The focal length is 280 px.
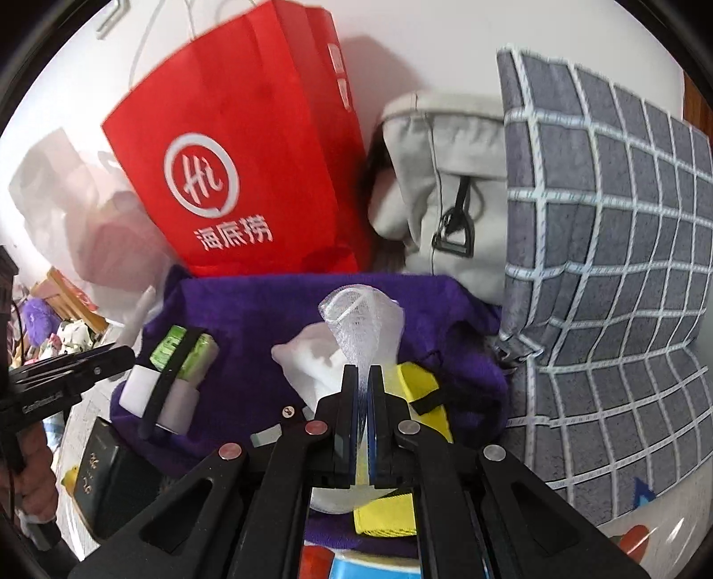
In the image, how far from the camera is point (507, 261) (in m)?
0.142

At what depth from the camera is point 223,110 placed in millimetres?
144

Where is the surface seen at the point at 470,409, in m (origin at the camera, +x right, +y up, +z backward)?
(0.064, -0.063, -0.146)

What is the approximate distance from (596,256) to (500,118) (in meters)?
0.105

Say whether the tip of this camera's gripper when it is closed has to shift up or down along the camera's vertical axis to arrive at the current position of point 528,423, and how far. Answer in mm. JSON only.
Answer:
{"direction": "down", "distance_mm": 36}

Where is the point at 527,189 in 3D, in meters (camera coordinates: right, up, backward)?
(0.083, 0.057, -0.112)

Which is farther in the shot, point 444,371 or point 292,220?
point 292,220

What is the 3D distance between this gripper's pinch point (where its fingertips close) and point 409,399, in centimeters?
4.6

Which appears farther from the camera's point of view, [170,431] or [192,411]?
[192,411]

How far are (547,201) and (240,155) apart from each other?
20.6cm

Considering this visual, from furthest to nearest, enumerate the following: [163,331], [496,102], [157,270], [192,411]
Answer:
[157,270], [163,331], [192,411], [496,102]

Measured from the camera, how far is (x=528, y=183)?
110 millimetres

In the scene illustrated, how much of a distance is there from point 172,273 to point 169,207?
4.58 inches

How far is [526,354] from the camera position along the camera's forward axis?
0.509 feet

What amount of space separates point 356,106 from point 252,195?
5.89 inches

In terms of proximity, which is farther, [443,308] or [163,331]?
[163,331]

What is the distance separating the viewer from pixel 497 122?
13.4 cm

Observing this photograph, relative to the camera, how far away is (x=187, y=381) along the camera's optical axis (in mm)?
212

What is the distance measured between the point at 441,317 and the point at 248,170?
184mm

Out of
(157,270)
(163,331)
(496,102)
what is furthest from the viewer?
(157,270)

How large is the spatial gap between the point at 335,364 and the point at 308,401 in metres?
0.044

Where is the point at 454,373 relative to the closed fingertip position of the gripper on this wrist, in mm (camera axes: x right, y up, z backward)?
(56, -7, -31)

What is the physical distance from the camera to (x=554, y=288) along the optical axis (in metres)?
0.132

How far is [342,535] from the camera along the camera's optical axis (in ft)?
0.377

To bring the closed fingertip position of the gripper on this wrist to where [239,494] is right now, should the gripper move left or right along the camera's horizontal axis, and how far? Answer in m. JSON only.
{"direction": "left", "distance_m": 0.033}

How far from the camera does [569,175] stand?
0.098 meters

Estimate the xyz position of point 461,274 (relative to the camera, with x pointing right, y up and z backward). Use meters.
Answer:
(0.080, 0.023, -0.209)
